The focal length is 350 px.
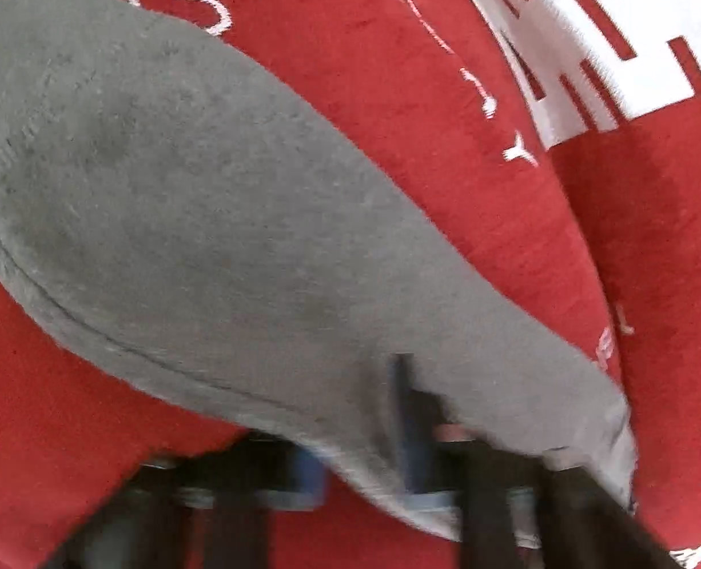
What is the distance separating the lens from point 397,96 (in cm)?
15.9

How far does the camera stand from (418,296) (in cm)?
13.6

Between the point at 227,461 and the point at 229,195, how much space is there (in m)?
0.077

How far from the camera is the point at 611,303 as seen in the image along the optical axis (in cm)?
28.5

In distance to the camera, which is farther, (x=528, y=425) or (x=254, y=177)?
(x=528, y=425)

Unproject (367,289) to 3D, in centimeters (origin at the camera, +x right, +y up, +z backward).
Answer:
(0.6, -0.2, -12.6)

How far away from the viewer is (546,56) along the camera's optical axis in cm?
22.4

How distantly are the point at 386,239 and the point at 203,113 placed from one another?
0.078m

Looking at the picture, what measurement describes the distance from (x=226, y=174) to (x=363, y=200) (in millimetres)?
49

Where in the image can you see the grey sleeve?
(176, 204)

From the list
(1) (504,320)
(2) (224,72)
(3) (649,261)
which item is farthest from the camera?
(3) (649,261)

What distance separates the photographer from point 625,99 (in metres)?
0.187

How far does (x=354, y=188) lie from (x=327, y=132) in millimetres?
22

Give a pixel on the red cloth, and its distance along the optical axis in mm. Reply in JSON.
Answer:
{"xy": [582, 239], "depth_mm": 254}

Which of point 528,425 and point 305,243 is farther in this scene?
point 528,425

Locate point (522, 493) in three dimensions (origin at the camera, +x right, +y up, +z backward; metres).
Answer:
(0.038, -0.048, -0.062)

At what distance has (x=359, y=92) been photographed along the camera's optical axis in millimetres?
151

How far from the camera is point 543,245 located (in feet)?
0.713

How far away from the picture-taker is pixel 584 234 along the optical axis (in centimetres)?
28.4
